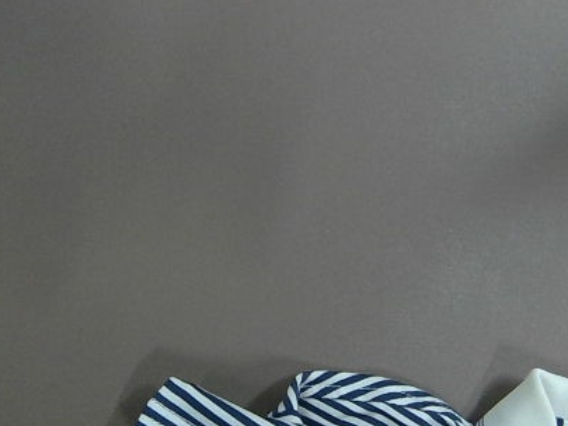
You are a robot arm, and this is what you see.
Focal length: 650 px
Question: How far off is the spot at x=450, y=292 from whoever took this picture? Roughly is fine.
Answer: about 310 millimeters

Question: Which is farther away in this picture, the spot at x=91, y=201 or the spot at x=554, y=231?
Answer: the spot at x=554, y=231

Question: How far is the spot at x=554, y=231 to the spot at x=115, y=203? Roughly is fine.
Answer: about 218 millimeters

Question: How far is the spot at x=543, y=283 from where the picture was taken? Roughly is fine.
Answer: about 324 millimeters

